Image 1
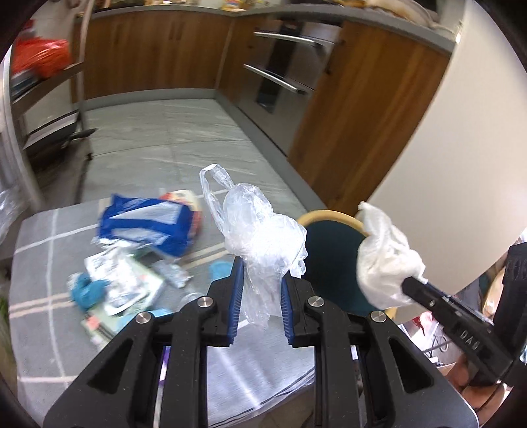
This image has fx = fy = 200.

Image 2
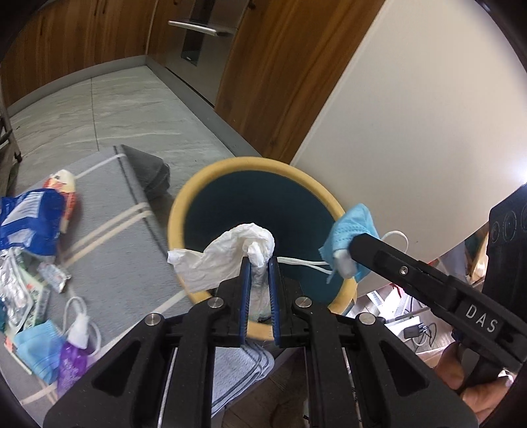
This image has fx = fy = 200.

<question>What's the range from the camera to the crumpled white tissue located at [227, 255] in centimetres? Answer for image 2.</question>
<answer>The depth is 14.2 centimeters.</answer>
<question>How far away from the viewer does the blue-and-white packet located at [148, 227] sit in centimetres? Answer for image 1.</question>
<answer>Maybe 26.6 centimeters.</answer>
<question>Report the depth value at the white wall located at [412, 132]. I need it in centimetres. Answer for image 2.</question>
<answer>The white wall located at [412, 132] sits about 20.2 centimeters away.</answer>
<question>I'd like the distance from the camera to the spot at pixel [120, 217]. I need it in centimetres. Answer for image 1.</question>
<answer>Somewhere near 25.5 centimeters.</answer>
